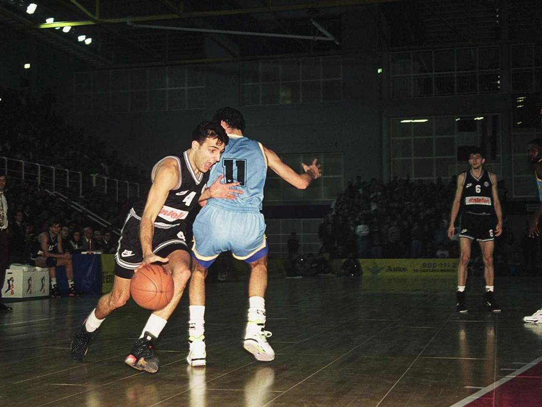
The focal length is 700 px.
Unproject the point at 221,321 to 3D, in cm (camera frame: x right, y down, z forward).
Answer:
(-60, 143, 846)

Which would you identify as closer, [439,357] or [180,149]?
[439,357]

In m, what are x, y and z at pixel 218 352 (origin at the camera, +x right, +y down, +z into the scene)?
(-0.44, 1.23, 5.79)

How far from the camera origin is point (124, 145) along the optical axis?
34200 millimetres

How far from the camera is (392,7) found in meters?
28.7

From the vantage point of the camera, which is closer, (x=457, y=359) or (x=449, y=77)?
(x=457, y=359)

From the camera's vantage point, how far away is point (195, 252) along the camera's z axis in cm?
546

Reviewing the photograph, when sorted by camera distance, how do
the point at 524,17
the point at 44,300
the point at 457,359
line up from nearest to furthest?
the point at 457,359, the point at 44,300, the point at 524,17

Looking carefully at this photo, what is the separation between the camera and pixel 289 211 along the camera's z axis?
3197 cm

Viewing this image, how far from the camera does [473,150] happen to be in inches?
367

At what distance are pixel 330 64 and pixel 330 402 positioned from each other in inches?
1141

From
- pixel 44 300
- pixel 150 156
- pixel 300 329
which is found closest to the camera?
pixel 300 329

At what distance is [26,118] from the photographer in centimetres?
2886

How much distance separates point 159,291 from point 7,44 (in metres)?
32.6

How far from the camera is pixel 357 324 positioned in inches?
314

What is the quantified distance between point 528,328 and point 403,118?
24554 mm

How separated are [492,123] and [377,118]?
486 centimetres

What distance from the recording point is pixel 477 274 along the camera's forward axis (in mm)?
21826

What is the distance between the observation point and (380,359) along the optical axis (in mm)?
5342

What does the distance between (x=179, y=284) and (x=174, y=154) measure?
3.11 ft

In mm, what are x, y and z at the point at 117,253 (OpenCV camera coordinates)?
(-1146, 370, 5209)

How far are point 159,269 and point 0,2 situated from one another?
18743mm

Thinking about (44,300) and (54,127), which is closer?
(44,300)
